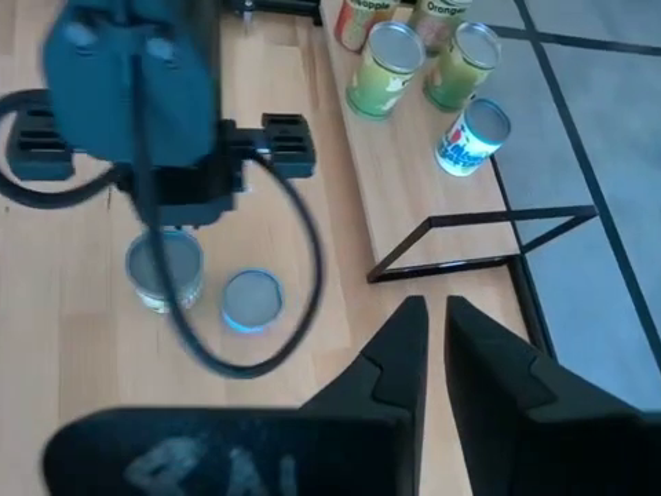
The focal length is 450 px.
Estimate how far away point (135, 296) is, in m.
0.453
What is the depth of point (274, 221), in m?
0.532
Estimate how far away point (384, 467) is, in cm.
3.7
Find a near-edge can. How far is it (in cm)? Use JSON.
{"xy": [464, 64], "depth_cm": 54.8}
